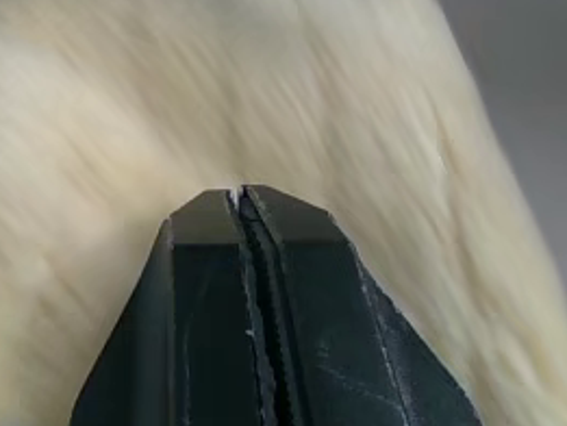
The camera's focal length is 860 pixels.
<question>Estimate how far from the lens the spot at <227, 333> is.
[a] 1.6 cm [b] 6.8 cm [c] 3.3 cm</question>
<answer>[b] 6.8 cm</answer>
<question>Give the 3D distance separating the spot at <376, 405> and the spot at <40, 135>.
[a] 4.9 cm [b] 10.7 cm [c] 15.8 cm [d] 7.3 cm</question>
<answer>[a] 4.9 cm</answer>
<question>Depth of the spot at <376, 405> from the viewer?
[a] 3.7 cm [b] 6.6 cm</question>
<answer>[b] 6.6 cm</answer>
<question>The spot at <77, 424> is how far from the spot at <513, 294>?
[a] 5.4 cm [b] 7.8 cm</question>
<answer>[a] 5.4 cm</answer>
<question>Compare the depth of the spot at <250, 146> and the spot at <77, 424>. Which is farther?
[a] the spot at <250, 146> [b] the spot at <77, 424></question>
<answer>[a] the spot at <250, 146></answer>
